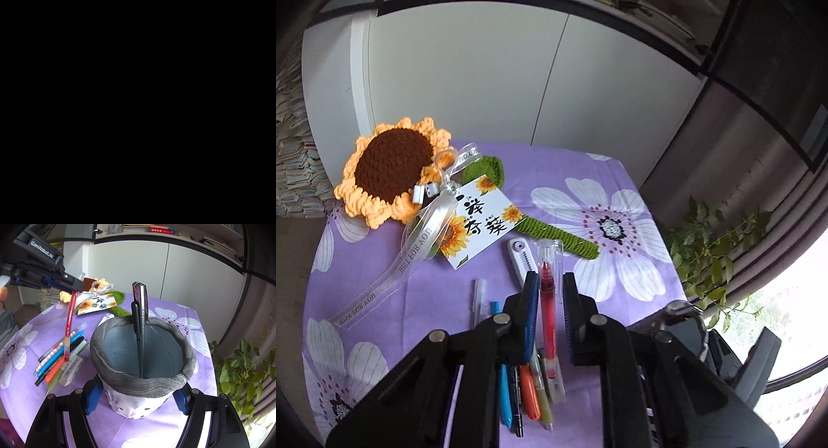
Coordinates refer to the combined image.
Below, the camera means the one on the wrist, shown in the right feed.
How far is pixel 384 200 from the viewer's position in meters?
0.212

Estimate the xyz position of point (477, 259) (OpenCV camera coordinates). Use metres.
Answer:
(-0.093, 0.043, 0.245)

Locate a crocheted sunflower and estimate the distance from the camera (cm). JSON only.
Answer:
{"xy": [390, 169], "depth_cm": 20.7}

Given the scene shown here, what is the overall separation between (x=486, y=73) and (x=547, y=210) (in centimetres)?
41.4

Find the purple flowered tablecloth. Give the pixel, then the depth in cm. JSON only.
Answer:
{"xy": [416, 310], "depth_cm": 18.5}

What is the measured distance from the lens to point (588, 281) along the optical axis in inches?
10.62

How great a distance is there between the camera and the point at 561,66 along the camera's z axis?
448mm

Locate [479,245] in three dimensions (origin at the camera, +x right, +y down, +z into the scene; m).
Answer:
(-0.084, 0.023, 0.232)

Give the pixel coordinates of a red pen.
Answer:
(547,310)

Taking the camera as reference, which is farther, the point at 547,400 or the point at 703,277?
the point at 703,277

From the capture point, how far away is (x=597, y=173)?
42.4 cm

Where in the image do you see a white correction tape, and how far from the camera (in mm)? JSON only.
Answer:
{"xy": [519, 258], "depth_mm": 247}

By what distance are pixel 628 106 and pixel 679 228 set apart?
0.417 meters

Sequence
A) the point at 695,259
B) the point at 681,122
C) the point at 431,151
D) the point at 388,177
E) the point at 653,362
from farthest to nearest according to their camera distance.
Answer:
the point at 681,122 > the point at 695,259 > the point at 431,151 > the point at 388,177 > the point at 653,362

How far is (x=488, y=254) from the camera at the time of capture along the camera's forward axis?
0.834 ft

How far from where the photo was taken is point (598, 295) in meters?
0.260

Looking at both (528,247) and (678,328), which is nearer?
(678,328)

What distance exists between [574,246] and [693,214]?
0.459m

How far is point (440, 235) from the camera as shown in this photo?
0.689 ft

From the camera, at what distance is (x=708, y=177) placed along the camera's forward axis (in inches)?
24.20

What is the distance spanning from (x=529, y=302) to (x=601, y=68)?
621mm
